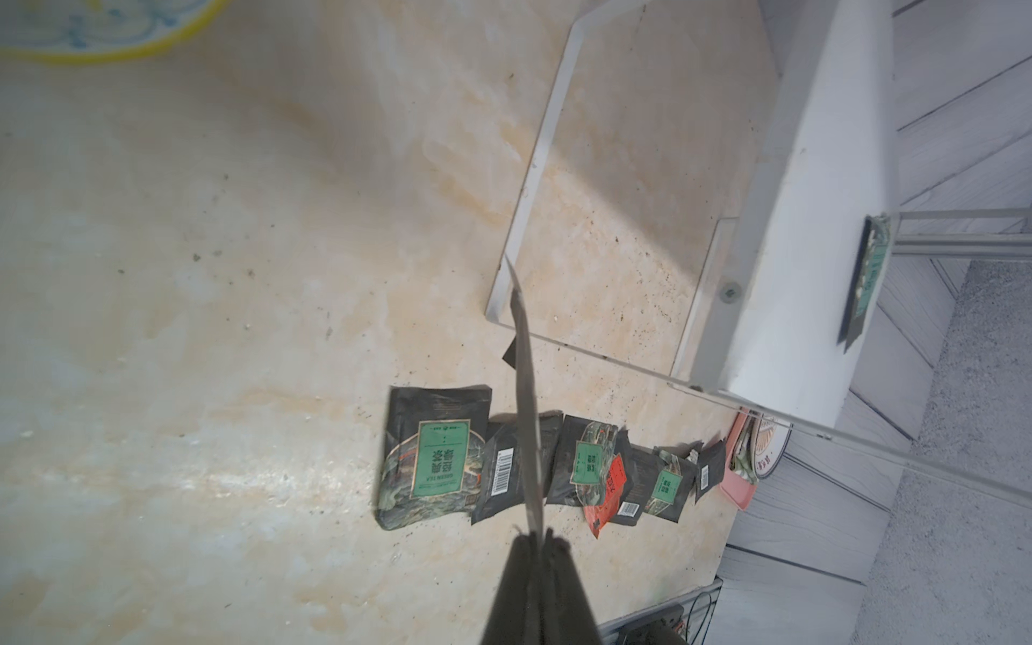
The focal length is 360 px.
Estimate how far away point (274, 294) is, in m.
0.176
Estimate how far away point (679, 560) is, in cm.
58.5
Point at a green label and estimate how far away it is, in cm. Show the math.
Location: (442, 435)
Opposite edges: (436, 495), (445, 421)
Size in the image = √((445 − 436)² + (495 − 421)²) = 75 px
Real size ≈ 4.9 cm
Distance from the camera = focal length × real size ÷ size in the image = 360 × 4.9 ÷ 75 = 23.5 cm
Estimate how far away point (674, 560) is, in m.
0.572
